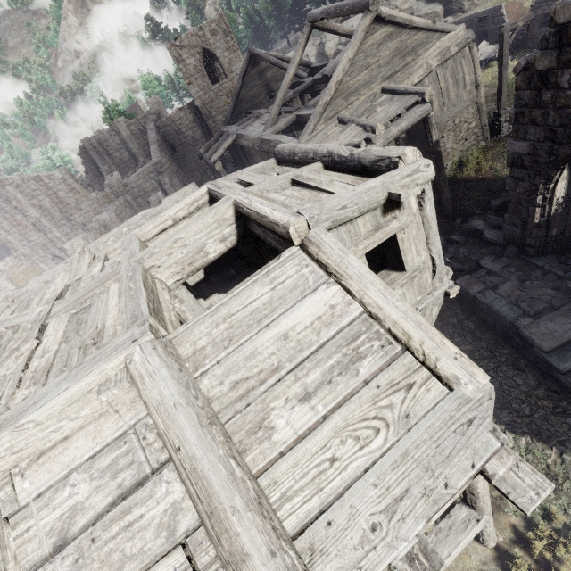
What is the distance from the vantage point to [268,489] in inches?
105

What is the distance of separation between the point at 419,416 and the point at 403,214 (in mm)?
3039

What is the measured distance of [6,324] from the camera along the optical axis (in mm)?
5371

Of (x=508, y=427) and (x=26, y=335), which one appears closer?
(x=26, y=335)

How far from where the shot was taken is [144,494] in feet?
8.73

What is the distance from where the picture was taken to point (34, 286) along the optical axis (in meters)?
8.21

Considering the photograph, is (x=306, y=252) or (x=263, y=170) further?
(x=263, y=170)

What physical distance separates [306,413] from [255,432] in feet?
1.79

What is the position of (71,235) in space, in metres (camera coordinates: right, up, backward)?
(-23.44, 5.43, -31.31)

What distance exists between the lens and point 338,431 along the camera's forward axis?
279 centimetres

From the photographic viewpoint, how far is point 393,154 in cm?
445

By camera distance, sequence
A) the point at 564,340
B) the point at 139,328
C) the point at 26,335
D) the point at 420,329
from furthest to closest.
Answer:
the point at 564,340
the point at 26,335
the point at 139,328
the point at 420,329

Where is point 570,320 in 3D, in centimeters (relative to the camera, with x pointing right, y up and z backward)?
(780, -96, -782)

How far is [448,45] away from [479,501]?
53.3ft

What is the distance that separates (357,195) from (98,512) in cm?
464

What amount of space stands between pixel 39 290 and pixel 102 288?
9.12 feet

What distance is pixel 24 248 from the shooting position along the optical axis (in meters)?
31.8

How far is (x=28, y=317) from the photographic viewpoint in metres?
5.29

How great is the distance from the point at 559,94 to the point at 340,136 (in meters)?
6.26

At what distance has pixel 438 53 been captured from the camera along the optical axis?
12.2 m

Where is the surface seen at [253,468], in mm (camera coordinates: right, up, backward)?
(-304, -1761, -2742)

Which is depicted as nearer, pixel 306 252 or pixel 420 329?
pixel 420 329

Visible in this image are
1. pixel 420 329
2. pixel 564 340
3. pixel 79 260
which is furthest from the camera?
pixel 564 340
